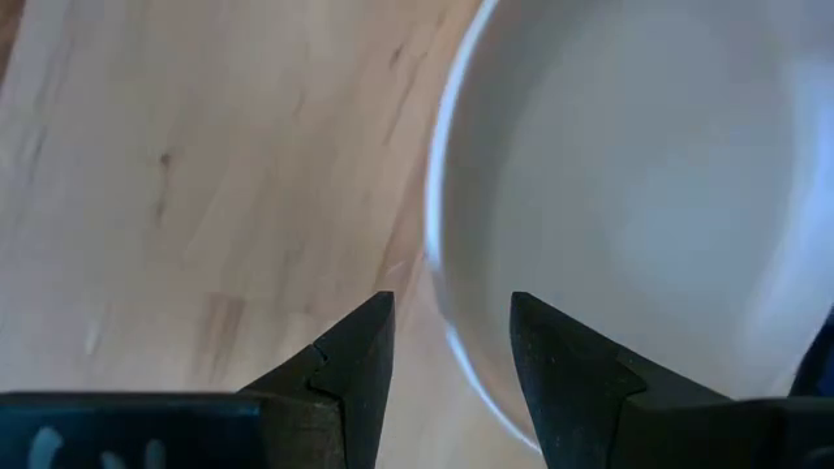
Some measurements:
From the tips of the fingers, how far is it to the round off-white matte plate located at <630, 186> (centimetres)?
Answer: 8.2 centimetres
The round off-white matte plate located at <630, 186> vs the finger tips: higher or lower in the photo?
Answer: higher
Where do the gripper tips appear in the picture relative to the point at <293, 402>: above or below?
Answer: above
